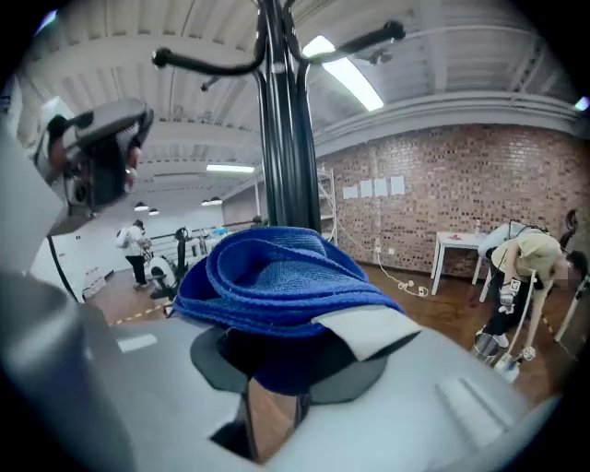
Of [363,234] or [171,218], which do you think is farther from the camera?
[171,218]

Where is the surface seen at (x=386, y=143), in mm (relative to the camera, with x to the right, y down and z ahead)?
(1442, -1369, 1708)

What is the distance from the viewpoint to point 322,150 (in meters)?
2.56

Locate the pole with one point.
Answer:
(284,157)

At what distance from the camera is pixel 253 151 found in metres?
3.31

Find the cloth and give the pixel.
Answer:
[275, 281]

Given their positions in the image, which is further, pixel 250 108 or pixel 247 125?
pixel 247 125

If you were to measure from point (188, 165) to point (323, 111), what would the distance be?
143.91 inches

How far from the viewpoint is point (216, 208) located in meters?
5.00

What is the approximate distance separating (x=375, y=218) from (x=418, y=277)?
1.14 metres

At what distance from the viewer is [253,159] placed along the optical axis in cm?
385.2

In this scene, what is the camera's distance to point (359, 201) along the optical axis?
7.381ft

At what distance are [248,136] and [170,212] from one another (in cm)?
412.4

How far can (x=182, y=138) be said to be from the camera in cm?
161.0

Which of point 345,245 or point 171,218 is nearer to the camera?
point 345,245

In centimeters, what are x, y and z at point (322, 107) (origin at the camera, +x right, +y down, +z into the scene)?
(39.0, -168.9, 150.3)

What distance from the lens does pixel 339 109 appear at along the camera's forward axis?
1.76 metres

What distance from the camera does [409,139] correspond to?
144.6cm

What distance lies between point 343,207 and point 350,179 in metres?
0.54
